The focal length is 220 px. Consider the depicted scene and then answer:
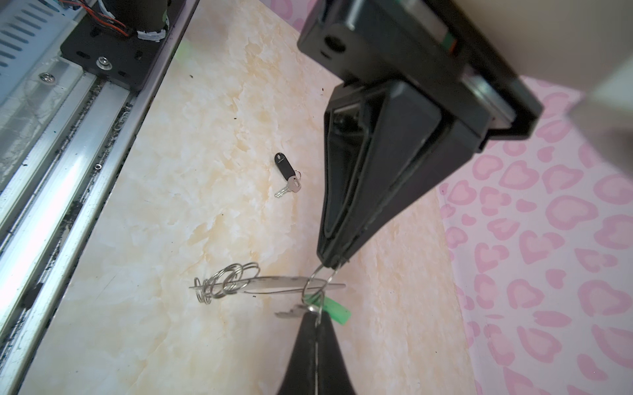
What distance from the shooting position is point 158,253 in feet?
0.761

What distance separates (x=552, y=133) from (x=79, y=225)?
0.866m

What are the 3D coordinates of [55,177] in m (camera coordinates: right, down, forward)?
(-0.240, -0.018, 0.205)

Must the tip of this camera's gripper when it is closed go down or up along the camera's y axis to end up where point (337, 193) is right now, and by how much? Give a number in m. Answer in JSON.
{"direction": "up", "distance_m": 0.053}

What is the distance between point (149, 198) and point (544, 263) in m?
0.731

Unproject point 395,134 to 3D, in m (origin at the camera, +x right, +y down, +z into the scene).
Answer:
(0.028, -0.021, 0.078)

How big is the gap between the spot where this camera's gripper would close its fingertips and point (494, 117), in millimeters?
116

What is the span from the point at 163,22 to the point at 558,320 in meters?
0.832

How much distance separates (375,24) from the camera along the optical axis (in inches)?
2.50

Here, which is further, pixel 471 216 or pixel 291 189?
pixel 471 216

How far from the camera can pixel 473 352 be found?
52.6 cm

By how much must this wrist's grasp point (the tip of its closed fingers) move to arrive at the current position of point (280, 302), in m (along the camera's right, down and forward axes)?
(-0.043, 0.077, 0.197)

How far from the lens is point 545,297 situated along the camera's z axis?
0.464 metres

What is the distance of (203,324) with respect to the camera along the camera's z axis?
0.773 feet

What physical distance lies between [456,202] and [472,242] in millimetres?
117

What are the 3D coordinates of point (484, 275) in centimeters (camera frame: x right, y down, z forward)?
(42.8, 18.3, 55.8)

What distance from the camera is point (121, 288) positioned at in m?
0.207

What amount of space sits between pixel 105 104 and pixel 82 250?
15.2 centimetres

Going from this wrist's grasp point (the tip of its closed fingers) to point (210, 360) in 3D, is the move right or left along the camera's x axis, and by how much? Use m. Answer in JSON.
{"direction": "left", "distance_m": 0.107}

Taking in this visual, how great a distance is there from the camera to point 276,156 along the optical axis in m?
0.353

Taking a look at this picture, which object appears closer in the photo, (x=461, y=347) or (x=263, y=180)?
(x=263, y=180)

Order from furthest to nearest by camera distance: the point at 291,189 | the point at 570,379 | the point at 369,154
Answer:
the point at 570,379 > the point at 291,189 > the point at 369,154

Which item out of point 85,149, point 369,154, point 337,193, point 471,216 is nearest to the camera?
point 369,154

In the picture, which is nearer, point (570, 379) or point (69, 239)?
point (69, 239)

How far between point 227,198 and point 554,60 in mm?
297

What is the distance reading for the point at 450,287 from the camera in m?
0.554

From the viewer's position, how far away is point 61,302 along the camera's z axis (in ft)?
0.604
